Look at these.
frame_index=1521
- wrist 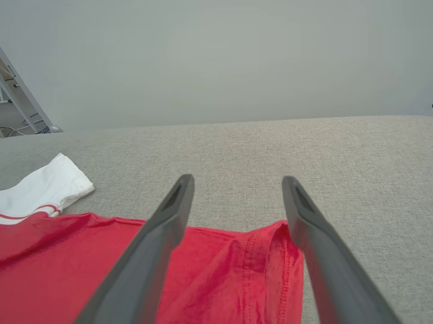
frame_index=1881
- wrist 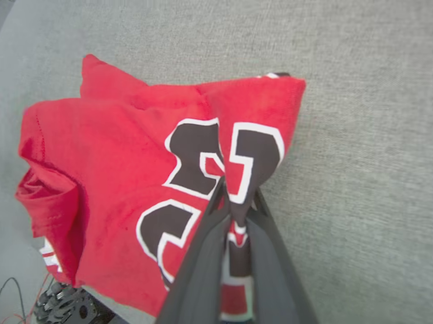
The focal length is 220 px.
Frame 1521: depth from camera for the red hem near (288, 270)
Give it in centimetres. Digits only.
18
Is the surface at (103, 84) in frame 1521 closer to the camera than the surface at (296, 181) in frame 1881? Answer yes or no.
no
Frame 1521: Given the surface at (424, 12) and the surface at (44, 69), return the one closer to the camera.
surface at (424, 12)
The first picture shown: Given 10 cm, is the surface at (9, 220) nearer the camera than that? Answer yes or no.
no
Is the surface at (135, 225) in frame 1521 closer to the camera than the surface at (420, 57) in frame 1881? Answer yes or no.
no
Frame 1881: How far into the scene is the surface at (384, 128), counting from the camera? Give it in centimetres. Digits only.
11
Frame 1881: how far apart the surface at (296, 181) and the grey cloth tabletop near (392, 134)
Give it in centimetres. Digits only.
5
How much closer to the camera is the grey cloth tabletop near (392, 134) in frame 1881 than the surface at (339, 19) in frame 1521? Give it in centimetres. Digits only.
32
